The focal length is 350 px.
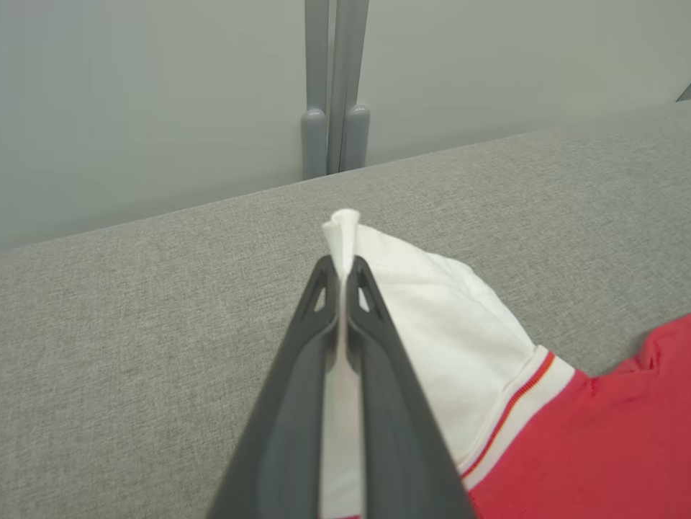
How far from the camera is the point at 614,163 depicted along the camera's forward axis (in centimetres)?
29.9

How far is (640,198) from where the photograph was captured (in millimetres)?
270

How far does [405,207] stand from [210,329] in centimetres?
15.1

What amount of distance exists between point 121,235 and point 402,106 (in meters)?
0.471

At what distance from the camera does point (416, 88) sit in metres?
0.536

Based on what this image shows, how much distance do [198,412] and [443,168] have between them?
24.5 cm

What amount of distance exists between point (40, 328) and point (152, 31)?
0.336m

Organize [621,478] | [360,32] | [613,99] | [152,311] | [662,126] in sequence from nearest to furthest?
[621,478] → [152,311] → [662,126] → [360,32] → [613,99]

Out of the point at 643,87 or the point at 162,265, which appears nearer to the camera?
the point at 162,265

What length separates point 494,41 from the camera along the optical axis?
20.41 inches

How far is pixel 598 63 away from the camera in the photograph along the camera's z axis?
0.645 m

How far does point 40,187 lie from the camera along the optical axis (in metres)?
0.441

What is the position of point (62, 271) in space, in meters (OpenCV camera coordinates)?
(-0.174, 0.007, 0.204)

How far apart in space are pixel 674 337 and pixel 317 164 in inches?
19.39

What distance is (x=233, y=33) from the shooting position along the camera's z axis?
0.386 m

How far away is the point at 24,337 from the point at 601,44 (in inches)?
34.32

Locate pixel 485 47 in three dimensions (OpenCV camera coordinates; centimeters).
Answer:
(21.2, -32.2, 52.1)

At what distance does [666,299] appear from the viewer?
215 millimetres

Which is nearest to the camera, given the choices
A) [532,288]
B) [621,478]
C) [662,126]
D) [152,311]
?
[621,478]

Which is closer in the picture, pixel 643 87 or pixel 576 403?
pixel 576 403

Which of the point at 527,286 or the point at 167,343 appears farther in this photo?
the point at 527,286

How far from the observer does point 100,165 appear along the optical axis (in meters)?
0.450

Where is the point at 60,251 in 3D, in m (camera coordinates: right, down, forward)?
(-0.185, -0.005, 0.214)
